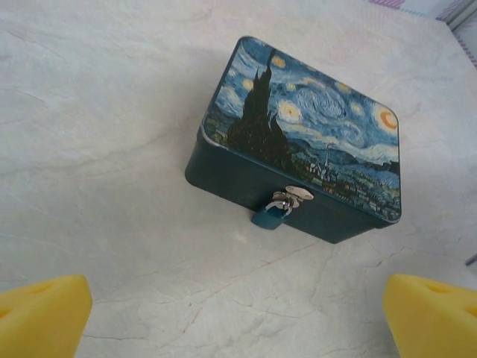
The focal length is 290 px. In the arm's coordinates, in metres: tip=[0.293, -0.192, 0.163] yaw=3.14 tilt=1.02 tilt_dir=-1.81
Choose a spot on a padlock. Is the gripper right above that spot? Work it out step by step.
Padlock: pixel (272, 215)
Spot straight below the gripper: (163, 322)
Gap right in the image ~ 0.078 m
Gap up in the image ~ 0.082 m
Image right, in the arm's axes = (cos(yaw), sin(yaw)) = (cos(3.14), sin(3.14)) = (-1.000, 0.002)
Image up, in the arm's axes = (-sin(yaw), cos(yaw)) = (-0.002, -1.000)
Move = gap right * image right + gap up * image up = 0.078 * (-1.000, 0.002) + 0.082 * (-0.002, -1.000) = (-0.078, -0.082) m
New position = tip + move = (0.293, -0.192) + (-0.078, -0.082) = (0.215, -0.274) m
Distance to move = sqrt((-0.078)**2 + (-0.082)**2) = 0.113 m
Lined up (within 0.02 m)? 0.113 >= 0.02, so no
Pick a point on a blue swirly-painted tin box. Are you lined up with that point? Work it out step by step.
Blue swirly-painted tin box: pixel (282, 126)
Spot straight below the gripper: (163, 322)
Gap right in the image ~ 0.064 m
Gap up in the image ~ 0.134 m
Image right, in the arm's axes = (cos(yaw), sin(yaw)) = (cos(3.14), sin(3.14)) = (-1.000, 0.002)
Image up, in the arm's axes = (-sin(yaw), cos(yaw)) = (-0.002, -1.000)
Move = gap right * image right + gap up * image up = 0.064 * (-1.000, 0.002) + 0.134 * (-0.002, -1.000) = (-0.064, -0.134) m
New position = tip + move = (0.293, -0.192) + (-0.064, -0.134) = (0.229, -0.326) m
Distance to move = sqrt((-0.064)**2 + (-0.134)**2) = 0.148 m
Lined up (within 0.02 m)? 0.148 >= 0.02, so no
